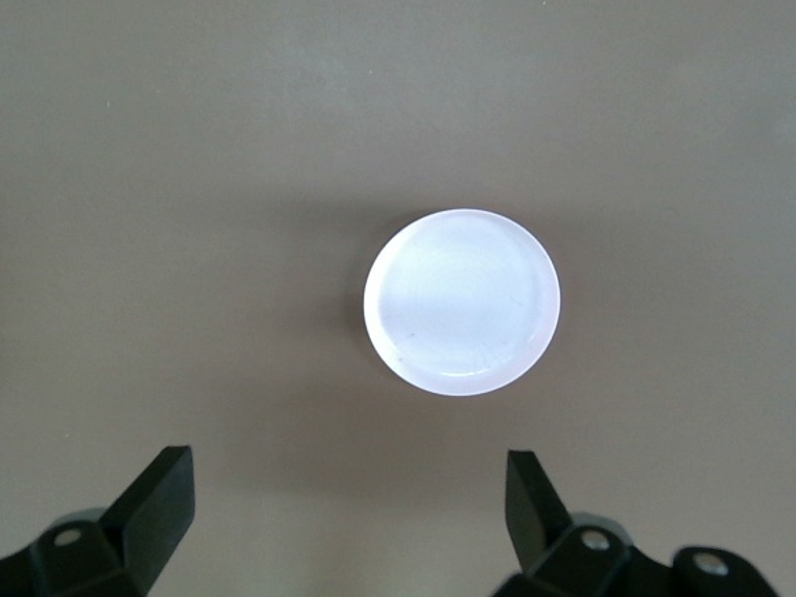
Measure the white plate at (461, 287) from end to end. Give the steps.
Actual size ≈ 18.6 cm
Edges: (364, 302), (559, 302)
Size in the image = 559 - 364 = 195 px
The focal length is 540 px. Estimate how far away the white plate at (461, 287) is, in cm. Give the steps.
Depth = focal length · actual size / size in the image = 540 · 18.6 / 195 = 51.5 cm
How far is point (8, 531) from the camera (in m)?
0.595
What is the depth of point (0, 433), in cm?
56.6
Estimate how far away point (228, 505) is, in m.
0.582
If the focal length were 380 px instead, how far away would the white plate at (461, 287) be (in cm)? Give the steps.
Depth = focal length · actual size / size in the image = 380 · 18.6 / 195 = 36.2 cm
